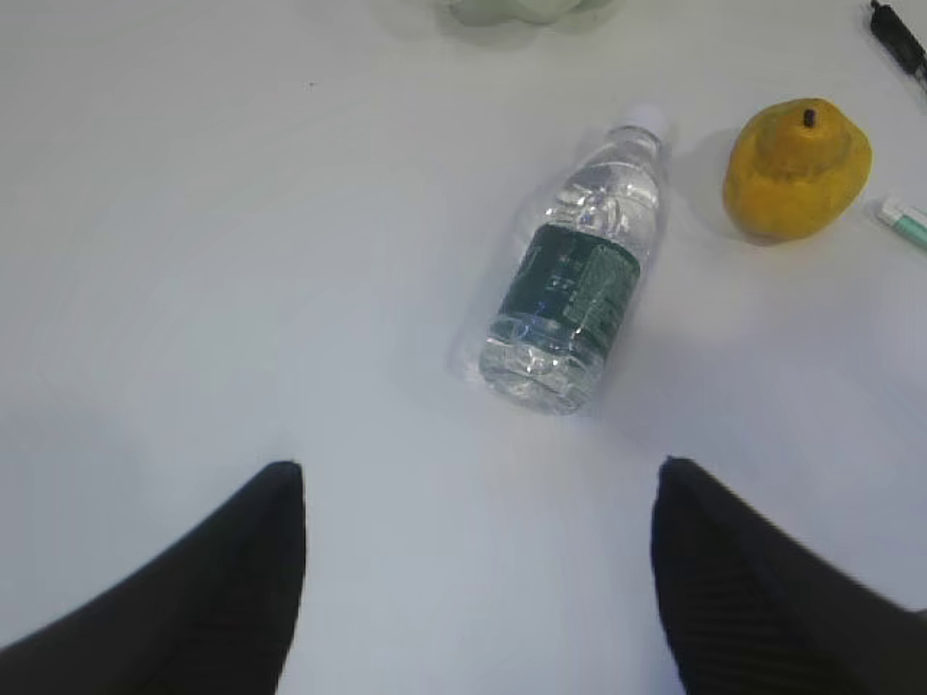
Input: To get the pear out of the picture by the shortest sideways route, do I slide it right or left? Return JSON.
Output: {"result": "right"}
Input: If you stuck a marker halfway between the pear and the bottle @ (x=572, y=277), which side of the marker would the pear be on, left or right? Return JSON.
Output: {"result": "right"}
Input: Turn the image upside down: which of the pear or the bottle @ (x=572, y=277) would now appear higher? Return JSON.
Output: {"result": "the bottle"}
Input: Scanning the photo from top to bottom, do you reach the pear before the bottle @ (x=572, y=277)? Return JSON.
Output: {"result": "yes"}
